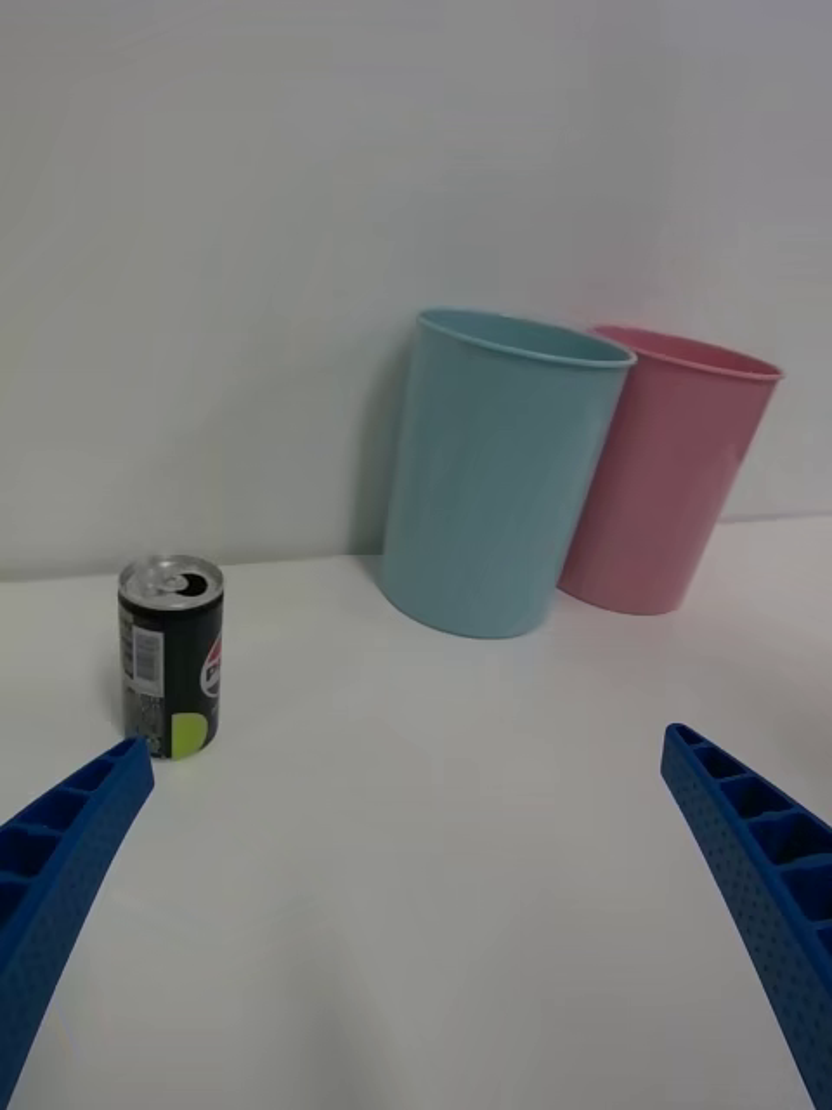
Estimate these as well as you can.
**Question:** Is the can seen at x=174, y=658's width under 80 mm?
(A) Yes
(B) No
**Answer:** (A)

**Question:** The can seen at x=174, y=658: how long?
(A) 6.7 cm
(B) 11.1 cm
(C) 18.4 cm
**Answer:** (B)

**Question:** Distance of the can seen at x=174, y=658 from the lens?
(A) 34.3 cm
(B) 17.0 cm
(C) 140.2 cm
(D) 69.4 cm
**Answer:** (A)

